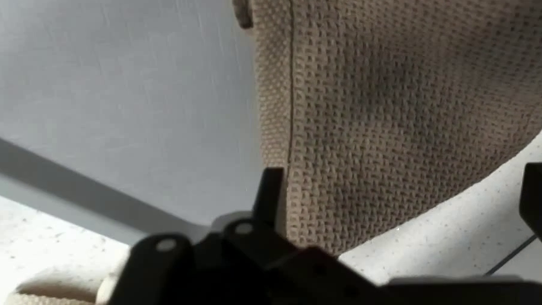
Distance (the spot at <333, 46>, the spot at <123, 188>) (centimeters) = 14.3
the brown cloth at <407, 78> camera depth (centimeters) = 21.2
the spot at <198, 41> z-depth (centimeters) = 22.2
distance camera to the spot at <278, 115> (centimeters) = 22.2
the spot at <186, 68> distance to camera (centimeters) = 22.9
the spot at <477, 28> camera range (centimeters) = 16.3
